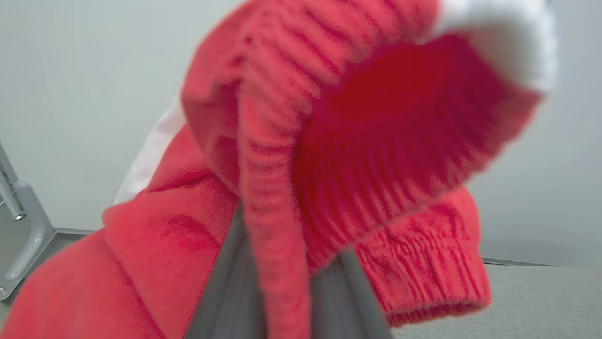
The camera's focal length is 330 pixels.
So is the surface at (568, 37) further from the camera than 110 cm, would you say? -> no
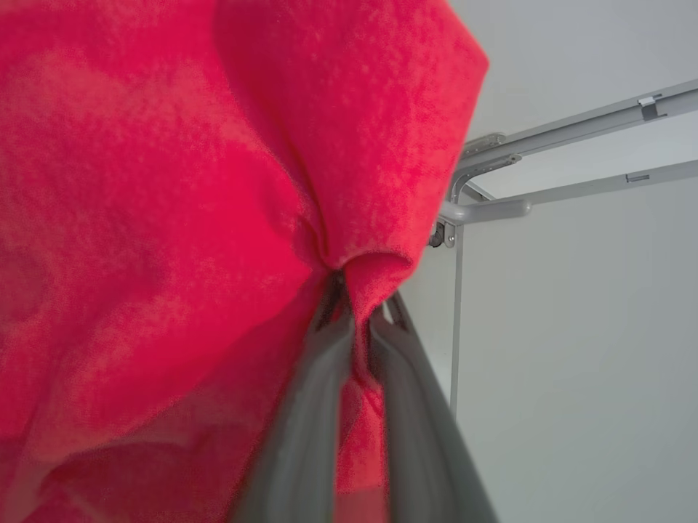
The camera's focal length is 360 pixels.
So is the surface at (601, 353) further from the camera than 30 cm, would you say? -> yes
